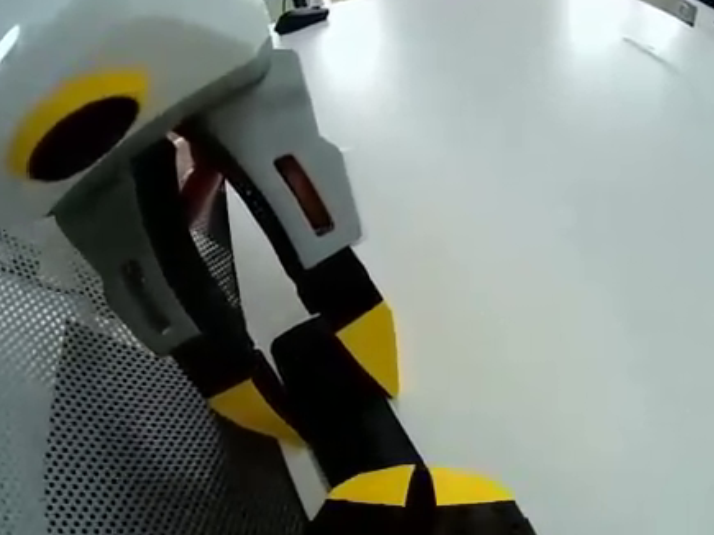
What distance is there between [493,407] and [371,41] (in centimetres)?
45.9

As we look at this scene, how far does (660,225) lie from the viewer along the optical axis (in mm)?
159

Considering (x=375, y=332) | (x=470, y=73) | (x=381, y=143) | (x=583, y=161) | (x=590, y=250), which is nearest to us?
(x=375, y=332)

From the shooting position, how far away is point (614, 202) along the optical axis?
0.582 feet

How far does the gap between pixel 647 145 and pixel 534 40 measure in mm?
239

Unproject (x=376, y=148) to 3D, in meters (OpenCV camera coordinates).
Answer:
(0.012, -0.091, 0.252)

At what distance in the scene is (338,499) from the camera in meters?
0.082

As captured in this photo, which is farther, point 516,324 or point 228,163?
point 516,324

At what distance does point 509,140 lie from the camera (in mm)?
228

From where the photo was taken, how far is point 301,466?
0.475ft

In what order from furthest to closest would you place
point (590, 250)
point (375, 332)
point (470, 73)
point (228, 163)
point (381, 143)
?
point (470, 73)
point (381, 143)
point (590, 250)
point (375, 332)
point (228, 163)

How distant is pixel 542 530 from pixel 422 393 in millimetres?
86

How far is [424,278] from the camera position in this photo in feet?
0.594

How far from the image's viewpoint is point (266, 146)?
0.300 feet

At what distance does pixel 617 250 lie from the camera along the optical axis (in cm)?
15.9

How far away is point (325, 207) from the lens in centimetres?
11.0

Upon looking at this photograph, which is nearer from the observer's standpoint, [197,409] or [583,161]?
[197,409]

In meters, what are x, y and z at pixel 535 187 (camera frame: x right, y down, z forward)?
(0.112, -0.055, 0.197)

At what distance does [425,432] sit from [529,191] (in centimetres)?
15.8

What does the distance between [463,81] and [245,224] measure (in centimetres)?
23.7

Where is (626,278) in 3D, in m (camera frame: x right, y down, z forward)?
(0.147, 0.002, 0.149)

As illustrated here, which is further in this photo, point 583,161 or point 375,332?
point 583,161

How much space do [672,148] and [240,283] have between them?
1.178 ft
